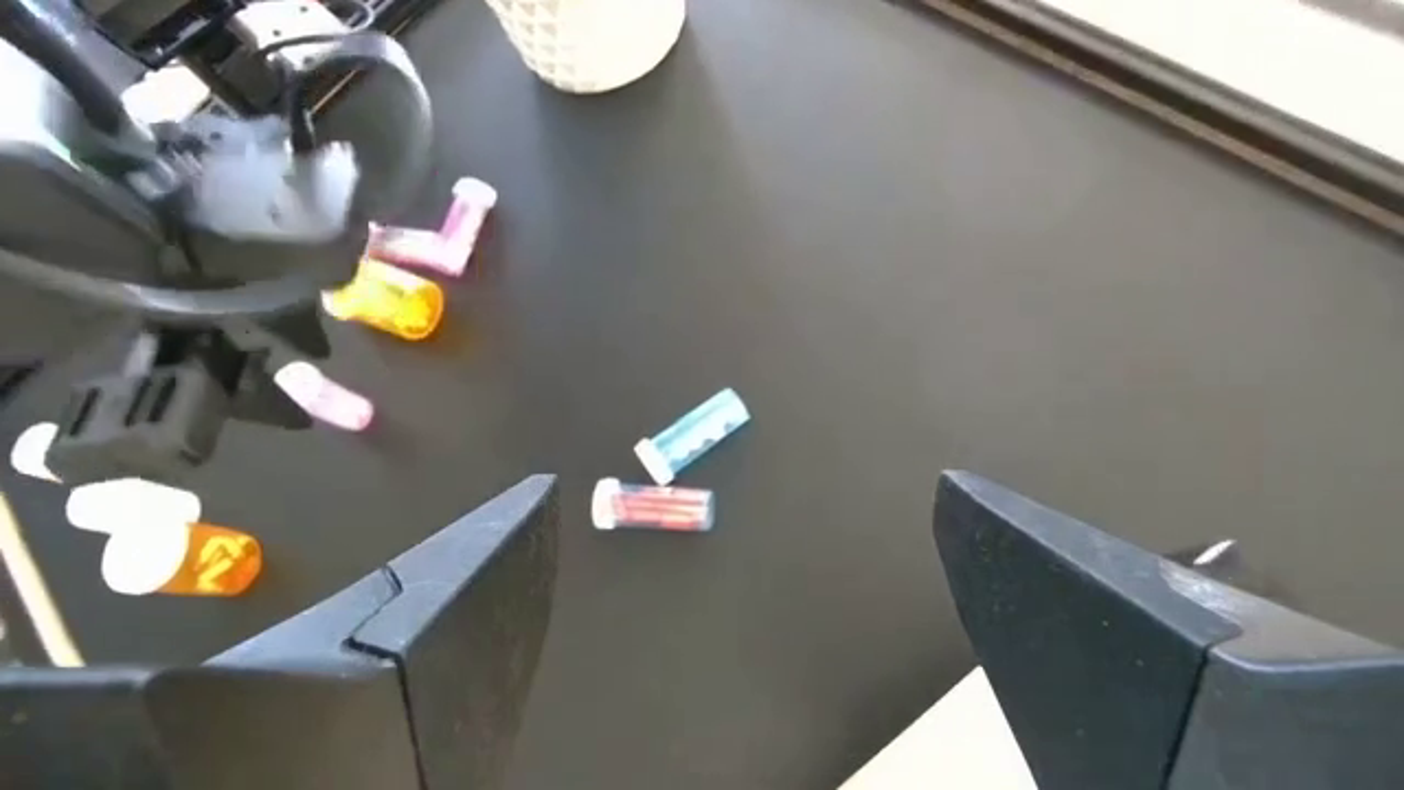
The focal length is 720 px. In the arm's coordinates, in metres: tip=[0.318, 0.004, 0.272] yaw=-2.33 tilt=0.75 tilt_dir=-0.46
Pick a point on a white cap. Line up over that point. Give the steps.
White cap: at (143, 556)
Spot straight below the gripper: (860, 614)
Error right in the picture ≈ -0.382 m
Error up in the picture ≈ 0.028 m
Picture right, in the arm's axes = (cos(yaw), sin(yaw)) = (cos(-2.33), sin(-2.33)) = (-0.688, -0.725)
Picture up, in the arm's axes = (-sin(yaw), cos(yaw)) = (0.725, -0.688)
Move = error right × picture right + error up × picture up = -0.382 × (-0.688, -0.725) + 0.028 × (0.725, -0.688) = (0.283, 0.258) m
Target = tip + move = (0.318, 0.004) + (0.283, 0.258) = (0.601, 0.262) m
Distance to move = √(0.283² + 0.258²) = 0.383 m
Lined up to begin with (within 0.02 m)? 0.383 ≥ 0.02, so no
